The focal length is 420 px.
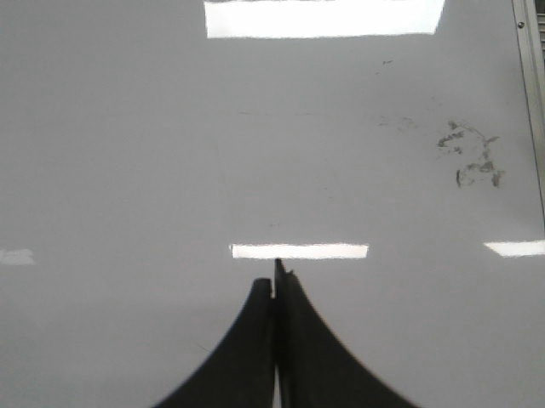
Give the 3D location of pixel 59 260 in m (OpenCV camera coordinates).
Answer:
(-0.168, 0.053, 0.337)

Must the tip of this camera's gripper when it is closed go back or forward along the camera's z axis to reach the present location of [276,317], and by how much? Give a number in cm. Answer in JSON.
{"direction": "back", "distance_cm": 2.6}

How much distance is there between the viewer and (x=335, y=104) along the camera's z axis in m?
0.367

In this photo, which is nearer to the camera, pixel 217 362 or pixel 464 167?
pixel 217 362

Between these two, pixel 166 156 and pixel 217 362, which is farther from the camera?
pixel 166 156

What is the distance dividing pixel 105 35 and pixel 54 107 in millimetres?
79

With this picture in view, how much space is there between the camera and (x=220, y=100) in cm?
36.7

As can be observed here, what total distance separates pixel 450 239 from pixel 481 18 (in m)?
0.206

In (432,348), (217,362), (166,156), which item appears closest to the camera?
(217,362)

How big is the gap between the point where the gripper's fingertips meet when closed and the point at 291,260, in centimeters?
22.4

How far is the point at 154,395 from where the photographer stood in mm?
318

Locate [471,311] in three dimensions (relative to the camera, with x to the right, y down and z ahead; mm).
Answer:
(157, 92, 331)

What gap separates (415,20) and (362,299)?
0.253 metres

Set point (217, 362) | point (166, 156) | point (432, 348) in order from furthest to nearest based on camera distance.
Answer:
1. point (166, 156)
2. point (432, 348)
3. point (217, 362)

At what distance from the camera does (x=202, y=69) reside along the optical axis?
373mm

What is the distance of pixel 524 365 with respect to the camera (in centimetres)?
32.2

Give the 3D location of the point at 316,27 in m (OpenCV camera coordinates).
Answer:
(0.042, -0.151, 0.382)

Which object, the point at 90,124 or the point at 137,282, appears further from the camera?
the point at 90,124

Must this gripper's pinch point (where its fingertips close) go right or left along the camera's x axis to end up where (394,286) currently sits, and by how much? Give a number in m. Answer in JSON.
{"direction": "right", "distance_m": 0.096}

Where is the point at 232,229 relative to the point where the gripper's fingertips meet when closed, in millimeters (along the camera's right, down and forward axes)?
(-34, -3, 227)

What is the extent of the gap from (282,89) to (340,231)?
13.4cm

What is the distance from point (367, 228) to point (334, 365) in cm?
28.1

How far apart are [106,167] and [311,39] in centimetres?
21.1

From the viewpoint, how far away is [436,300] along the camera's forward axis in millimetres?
332

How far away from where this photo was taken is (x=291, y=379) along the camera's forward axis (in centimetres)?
7.1

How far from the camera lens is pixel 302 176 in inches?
13.93

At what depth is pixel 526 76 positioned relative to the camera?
0.371 metres
